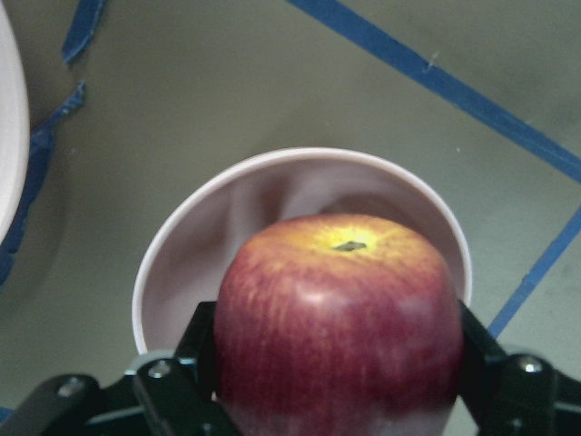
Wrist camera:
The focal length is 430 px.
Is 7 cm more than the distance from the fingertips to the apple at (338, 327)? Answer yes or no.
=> Yes
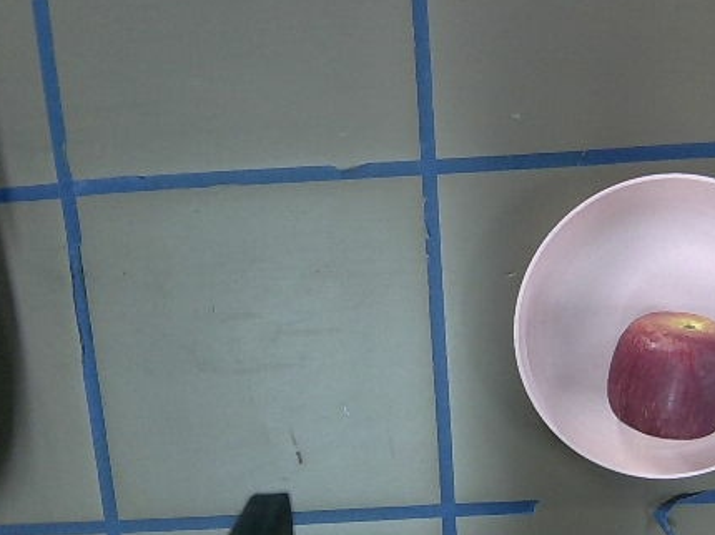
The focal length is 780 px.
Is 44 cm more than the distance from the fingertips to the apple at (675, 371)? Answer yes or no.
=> Yes
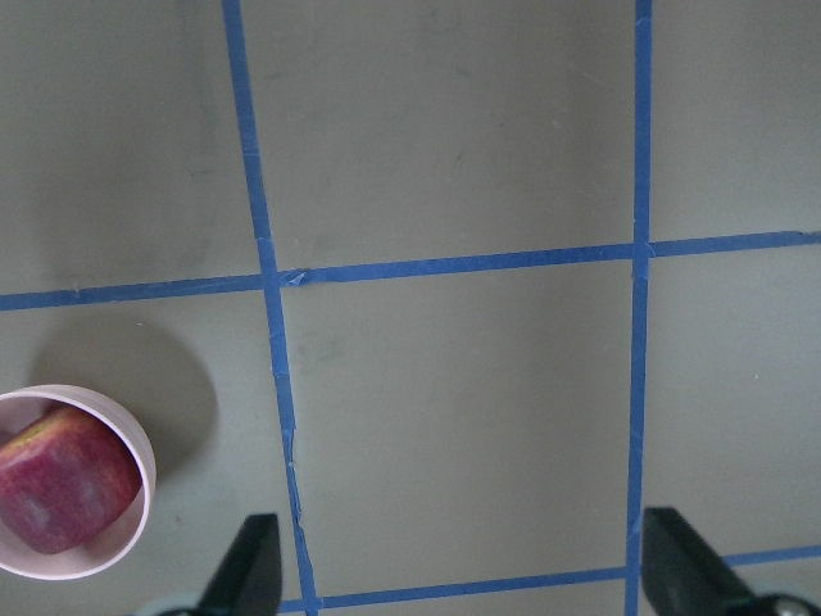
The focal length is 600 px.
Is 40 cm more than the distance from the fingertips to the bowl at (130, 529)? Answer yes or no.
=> Yes
